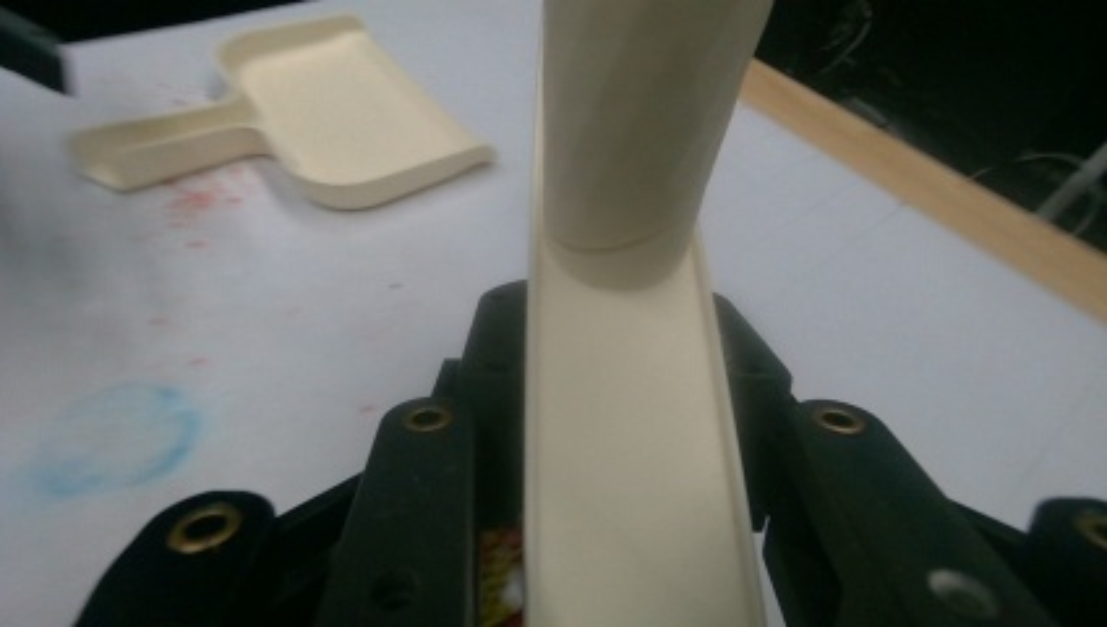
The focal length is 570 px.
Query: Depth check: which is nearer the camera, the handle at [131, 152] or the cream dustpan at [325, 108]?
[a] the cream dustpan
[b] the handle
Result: b
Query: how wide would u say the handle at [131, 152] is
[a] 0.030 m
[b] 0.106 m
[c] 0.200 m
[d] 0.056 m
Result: a
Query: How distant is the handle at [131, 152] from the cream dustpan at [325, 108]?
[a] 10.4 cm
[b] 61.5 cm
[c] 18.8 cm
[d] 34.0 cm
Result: a
